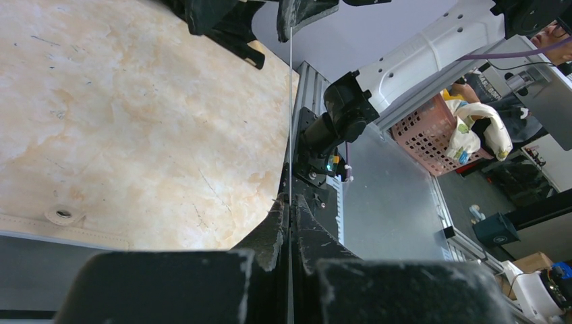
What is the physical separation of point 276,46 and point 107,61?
47.2cm

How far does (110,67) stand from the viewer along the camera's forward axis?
35.7cm

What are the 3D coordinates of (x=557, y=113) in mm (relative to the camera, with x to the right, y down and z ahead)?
(761, -138, 822)

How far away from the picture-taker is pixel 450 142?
814 millimetres

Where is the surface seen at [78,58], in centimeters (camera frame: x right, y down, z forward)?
(-24.7, -12.1, 33.5)

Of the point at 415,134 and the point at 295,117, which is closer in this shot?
the point at 295,117

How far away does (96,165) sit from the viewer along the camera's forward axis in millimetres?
284

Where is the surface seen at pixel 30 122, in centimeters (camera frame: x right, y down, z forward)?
(-24.0, -3.7, 26.6)

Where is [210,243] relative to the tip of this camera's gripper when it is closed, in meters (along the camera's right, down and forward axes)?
(-0.088, 0.070, 0.172)

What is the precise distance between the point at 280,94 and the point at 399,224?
0.38m

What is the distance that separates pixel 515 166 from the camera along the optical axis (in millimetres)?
5446

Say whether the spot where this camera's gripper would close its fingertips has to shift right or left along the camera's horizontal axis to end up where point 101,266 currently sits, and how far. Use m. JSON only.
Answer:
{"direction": "left", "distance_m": 0.022}

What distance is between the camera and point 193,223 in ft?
1.05

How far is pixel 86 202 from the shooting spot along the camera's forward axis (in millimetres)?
262

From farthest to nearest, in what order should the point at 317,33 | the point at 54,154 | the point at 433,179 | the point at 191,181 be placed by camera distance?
the point at 433,179 → the point at 317,33 → the point at 191,181 → the point at 54,154

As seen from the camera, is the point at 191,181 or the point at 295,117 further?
the point at 295,117

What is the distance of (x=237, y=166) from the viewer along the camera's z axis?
0.41 meters

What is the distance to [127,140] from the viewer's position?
321mm

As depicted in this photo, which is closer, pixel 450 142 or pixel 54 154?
pixel 54 154

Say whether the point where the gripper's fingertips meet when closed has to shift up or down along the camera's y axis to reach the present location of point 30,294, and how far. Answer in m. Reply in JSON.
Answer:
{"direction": "down", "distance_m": 0.073}

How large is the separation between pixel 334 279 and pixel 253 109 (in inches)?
19.48

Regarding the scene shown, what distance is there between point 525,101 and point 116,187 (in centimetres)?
109.5

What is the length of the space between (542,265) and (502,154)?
115.39 inches

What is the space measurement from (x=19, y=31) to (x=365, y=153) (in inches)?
24.67

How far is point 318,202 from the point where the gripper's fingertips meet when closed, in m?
0.33

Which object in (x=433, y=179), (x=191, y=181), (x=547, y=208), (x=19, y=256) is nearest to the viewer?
(x=19, y=256)

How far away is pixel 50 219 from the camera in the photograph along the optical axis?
0.24 metres
